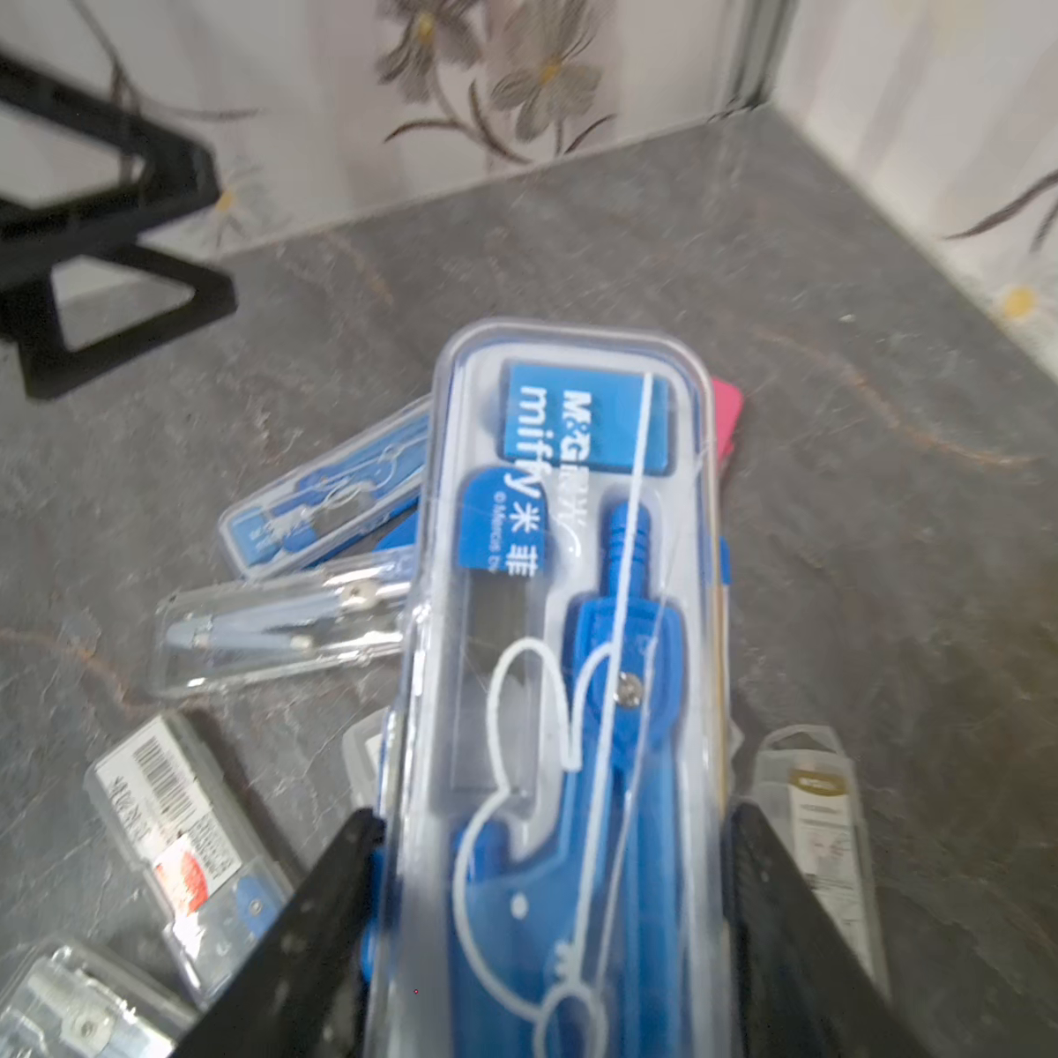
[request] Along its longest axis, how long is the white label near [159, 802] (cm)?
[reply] around 7.5 centimeters
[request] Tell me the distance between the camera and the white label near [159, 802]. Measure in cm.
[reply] The white label near [159, 802] sits about 25.6 centimeters away.
